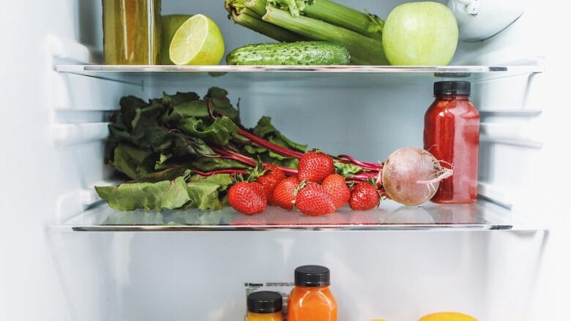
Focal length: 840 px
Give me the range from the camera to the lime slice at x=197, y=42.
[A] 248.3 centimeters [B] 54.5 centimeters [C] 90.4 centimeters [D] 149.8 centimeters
C
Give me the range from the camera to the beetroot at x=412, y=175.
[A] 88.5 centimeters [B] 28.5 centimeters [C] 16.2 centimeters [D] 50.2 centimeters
A
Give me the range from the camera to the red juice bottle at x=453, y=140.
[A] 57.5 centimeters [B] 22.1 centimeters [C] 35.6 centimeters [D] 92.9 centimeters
D
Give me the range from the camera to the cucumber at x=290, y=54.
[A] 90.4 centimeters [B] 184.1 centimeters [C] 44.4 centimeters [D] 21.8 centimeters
A
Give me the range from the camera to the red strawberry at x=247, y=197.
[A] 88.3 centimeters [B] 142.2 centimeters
A
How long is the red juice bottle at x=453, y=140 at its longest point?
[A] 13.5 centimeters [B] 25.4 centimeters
A
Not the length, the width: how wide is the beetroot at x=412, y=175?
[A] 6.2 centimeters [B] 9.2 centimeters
A
